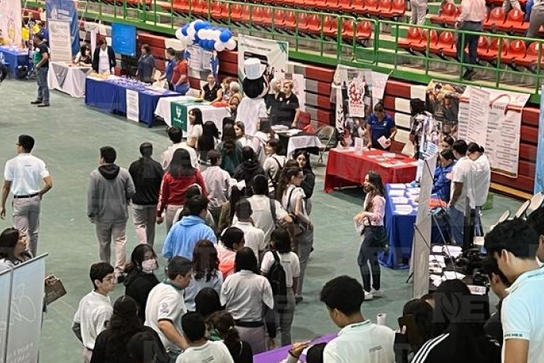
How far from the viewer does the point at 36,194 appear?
1031 cm

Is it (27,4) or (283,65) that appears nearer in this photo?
(283,65)

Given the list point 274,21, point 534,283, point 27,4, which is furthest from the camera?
point 27,4

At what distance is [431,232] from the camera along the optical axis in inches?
403

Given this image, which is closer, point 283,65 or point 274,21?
point 283,65

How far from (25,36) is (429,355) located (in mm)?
22937

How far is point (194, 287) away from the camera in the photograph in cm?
777

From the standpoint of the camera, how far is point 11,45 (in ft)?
84.0

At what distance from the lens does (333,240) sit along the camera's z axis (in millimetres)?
11997

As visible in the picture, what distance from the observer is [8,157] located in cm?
1612

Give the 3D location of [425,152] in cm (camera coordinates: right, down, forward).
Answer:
(198, -38, 1208)

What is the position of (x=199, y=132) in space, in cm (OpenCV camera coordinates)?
(-93, -63, 1230)

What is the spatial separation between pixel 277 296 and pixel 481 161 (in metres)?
3.74

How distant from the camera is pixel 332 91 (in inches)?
647

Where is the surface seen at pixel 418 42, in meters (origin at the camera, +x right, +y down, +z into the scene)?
(2.70, -2.58, 17.29)

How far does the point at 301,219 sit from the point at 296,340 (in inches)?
47.9

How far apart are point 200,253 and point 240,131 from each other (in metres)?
4.92

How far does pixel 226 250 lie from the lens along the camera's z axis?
27.5ft

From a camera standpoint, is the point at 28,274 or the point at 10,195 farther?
the point at 10,195

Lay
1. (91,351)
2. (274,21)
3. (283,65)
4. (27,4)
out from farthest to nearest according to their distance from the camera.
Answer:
(27,4), (274,21), (283,65), (91,351)

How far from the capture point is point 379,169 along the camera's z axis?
1325 centimetres

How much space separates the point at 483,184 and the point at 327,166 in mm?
4048

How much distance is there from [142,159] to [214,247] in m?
2.93
